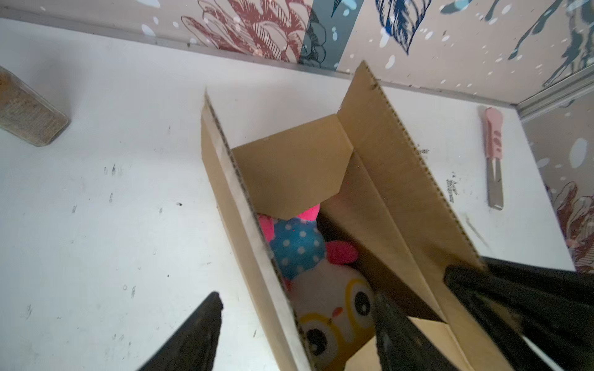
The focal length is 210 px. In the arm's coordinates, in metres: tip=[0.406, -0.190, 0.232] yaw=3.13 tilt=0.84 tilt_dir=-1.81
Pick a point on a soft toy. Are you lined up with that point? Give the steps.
Soft toy: at (331, 294)
Spot straight below the gripper: (255, 273)
Offset right in the picture ≈ 0.070 m
Offset up in the picture ≈ -0.014 m
Picture right, in the arm's axes = (cos(yaw), sin(yaw)) = (cos(3.13), sin(3.13)) = (-1.000, 0.012)
Picture up, in the arm's axes = (-sin(yaw), cos(yaw)) = (-0.012, -1.000)
Move = offset right × picture right + offset up × picture up = 0.070 × (-1.000, 0.012) + (-0.014) × (-0.012, -1.000) = (-0.070, 0.015) m
New position = tip + move = (0.406, -0.190) + (-0.070, 0.015) = (0.336, -0.175) m
Distance to move = √((-0.070)² + 0.015²) = 0.072 m
Lined up (within 0.02 m)? 0.072 ≥ 0.02, so no
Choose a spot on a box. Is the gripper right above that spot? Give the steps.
Box: at (386, 210)
Spot straight below the gripper: (255, 273)
Offset right in the picture ≈ 0.090 m
Offset up in the picture ≈ 0.053 m
Picture right, in the arm's axes = (cos(yaw), sin(yaw)) = (cos(3.13), sin(3.13)) = (-1.000, 0.012)
Picture up, in the arm's axes = (-sin(yaw), cos(yaw)) = (-0.012, -1.000)
Move = offset right × picture right + offset up × picture up = 0.090 × (-1.000, 0.012) + 0.053 × (-0.012, -1.000) = (-0.091, -0.052) m
New position = tip + move = (0.406, -0.190) + (-0.091, -0.052) = (0.315, -0.242) m
Distance to move = √((-0.091)² + (-0.052)²) = 0.105 m
Lined up (within 0.02 m)? 0.105 ≥ 0.02, so no
